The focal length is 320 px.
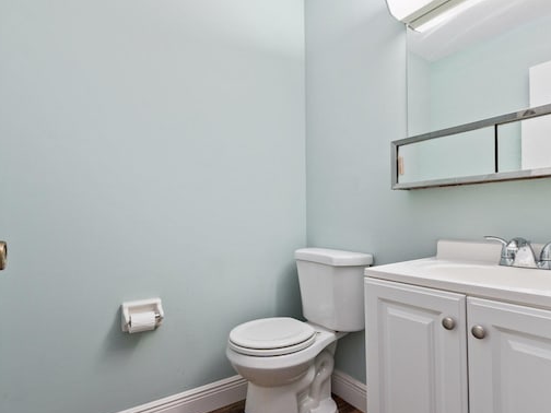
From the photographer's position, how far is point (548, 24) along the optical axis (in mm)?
1058

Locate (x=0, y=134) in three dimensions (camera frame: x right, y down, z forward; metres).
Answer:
(-1.01, -0.26, 1.18)

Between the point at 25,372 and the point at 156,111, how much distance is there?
118 centimetres

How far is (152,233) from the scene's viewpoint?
4.81 ft

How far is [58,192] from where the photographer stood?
1276 millimetres

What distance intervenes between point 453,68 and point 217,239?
130 centimetres

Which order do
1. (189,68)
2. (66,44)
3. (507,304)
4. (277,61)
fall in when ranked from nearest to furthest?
(507,304)
(66,44)
(189,68)
(277,61)

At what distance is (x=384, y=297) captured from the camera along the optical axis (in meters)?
1.04

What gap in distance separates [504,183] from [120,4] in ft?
5.66

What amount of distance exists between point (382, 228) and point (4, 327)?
1590 millimetres

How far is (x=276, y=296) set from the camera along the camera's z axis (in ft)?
5.97

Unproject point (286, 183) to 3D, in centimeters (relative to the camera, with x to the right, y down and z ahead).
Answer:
(7, -14, 191)

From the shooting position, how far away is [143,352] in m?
1.43

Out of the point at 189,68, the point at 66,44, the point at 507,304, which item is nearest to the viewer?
the point at 507,304

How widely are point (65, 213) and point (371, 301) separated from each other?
48.3 inches

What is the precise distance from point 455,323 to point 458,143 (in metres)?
0.75

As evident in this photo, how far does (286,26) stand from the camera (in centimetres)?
194

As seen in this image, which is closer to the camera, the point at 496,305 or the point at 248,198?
the point at 496,305

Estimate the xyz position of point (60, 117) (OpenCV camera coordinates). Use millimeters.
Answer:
(-866, -358, 1291)

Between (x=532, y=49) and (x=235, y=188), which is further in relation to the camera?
(x=235, y=188)

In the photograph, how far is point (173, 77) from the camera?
5.08 feet

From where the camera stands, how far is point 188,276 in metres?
1.55
